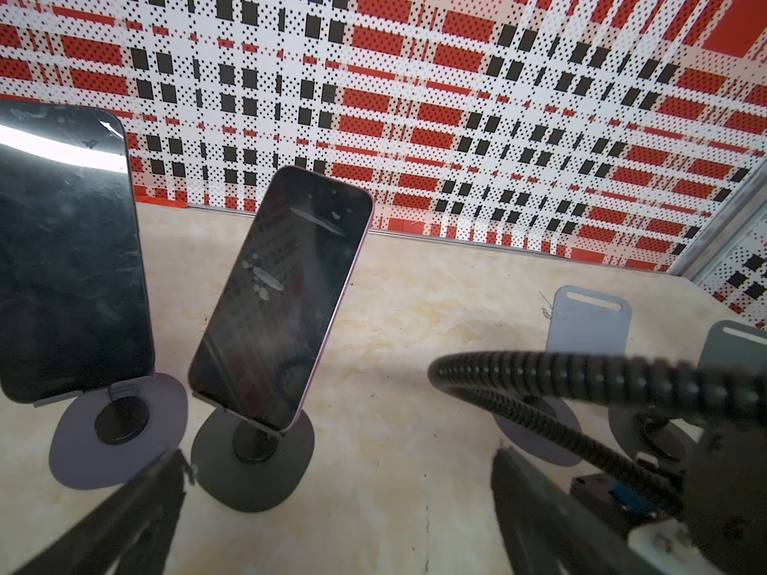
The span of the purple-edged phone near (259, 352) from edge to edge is 0.07 m.
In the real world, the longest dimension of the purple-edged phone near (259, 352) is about 0.14 m.
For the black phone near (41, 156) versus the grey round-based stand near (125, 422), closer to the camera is the black phone.
